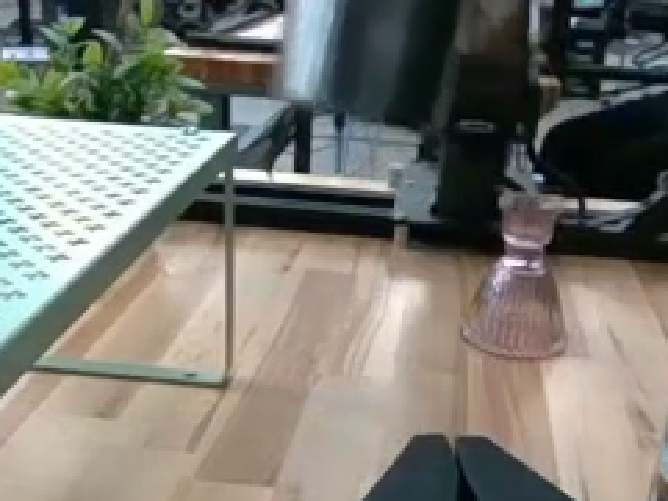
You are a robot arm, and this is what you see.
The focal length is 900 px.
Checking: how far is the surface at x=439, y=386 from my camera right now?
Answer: 20.1 inches
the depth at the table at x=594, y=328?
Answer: 23.8 inches
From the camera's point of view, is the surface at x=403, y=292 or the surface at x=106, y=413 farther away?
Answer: the surface at x=403, y=292
